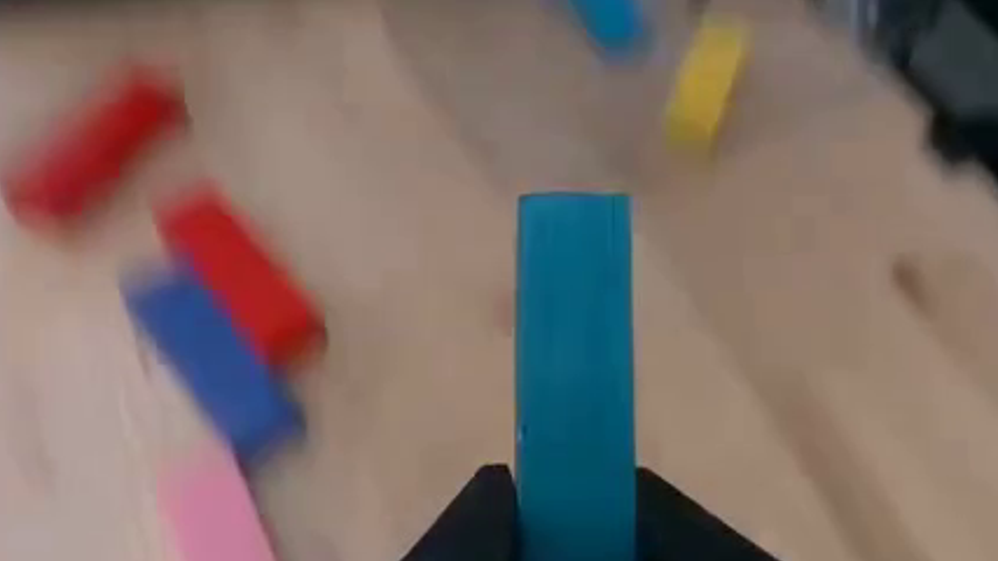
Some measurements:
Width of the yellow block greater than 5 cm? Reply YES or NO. NO
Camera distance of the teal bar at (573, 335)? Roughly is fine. 9 cm
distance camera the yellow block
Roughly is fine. 35 cm
